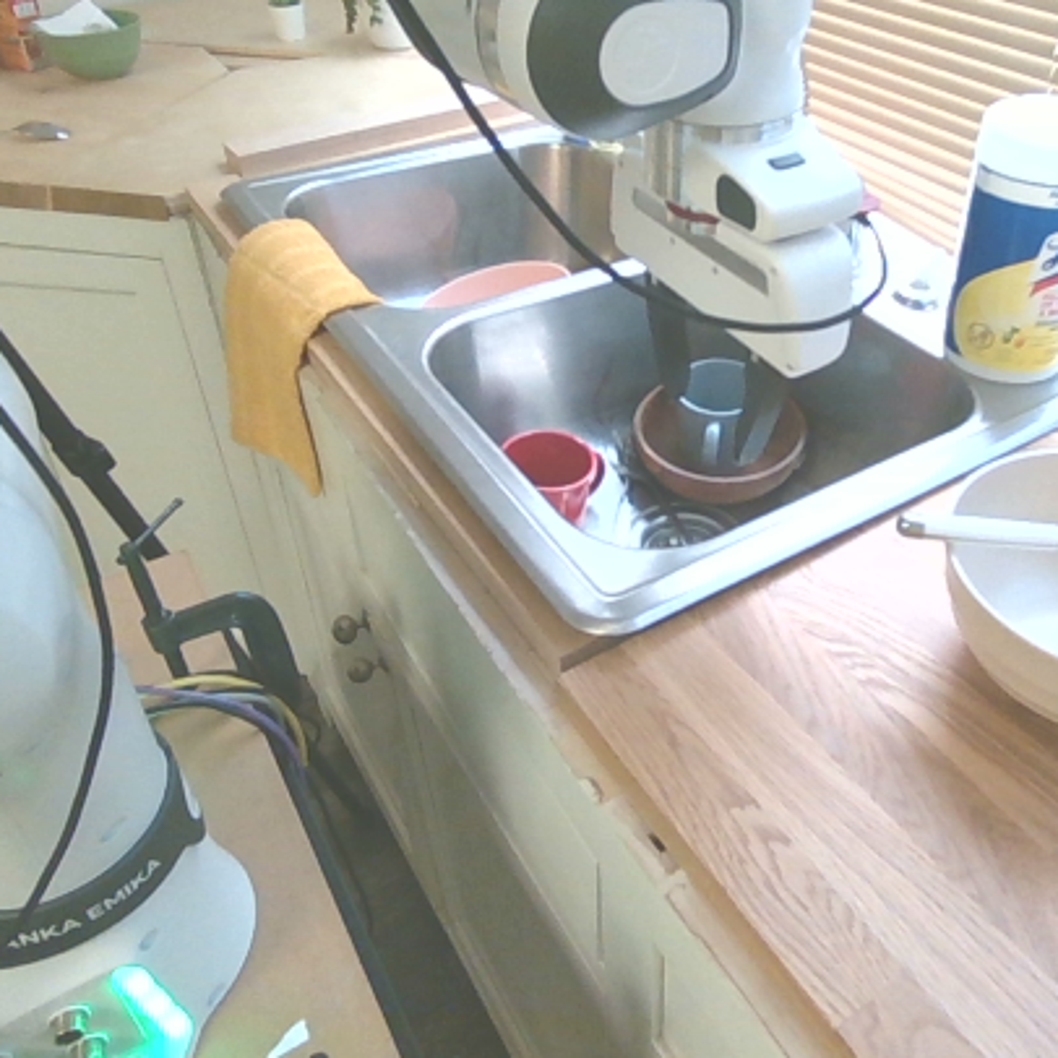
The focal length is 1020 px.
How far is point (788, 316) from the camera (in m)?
0.535
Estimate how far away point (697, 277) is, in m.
0.610
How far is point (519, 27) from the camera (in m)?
0.445
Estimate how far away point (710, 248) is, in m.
0.591
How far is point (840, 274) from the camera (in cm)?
53.4
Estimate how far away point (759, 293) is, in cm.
55.9
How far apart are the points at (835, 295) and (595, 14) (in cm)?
19.3
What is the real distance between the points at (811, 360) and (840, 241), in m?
0.065
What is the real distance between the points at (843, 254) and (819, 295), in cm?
2.5
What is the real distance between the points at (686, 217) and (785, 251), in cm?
7.8
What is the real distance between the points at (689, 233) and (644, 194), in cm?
5.0
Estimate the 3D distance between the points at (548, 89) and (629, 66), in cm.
3.7
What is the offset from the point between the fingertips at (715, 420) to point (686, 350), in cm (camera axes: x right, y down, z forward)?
-1.9, -4.8, 0.8
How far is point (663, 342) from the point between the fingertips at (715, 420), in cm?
6.3
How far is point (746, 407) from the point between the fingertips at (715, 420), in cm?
6.5
